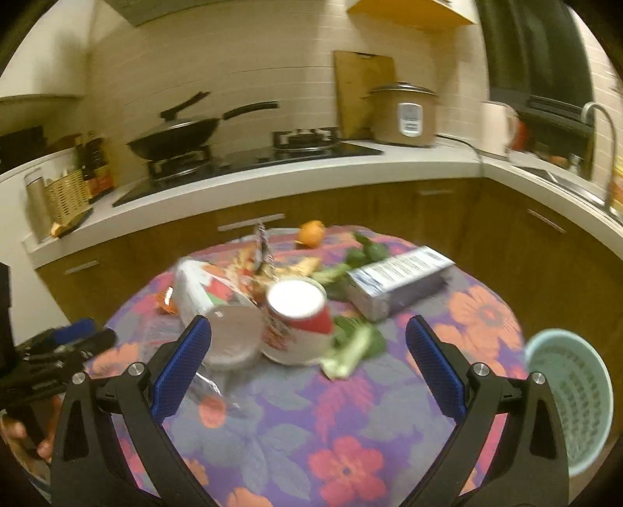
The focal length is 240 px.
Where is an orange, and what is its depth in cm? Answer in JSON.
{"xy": [312, 233], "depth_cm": 40.2}
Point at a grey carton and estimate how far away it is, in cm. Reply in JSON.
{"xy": [401, 281], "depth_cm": 25.5}
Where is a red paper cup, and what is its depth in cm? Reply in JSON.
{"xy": [300, 308], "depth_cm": 19.3}
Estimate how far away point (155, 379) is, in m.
0.061
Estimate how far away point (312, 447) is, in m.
0.151
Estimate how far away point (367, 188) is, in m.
0.538
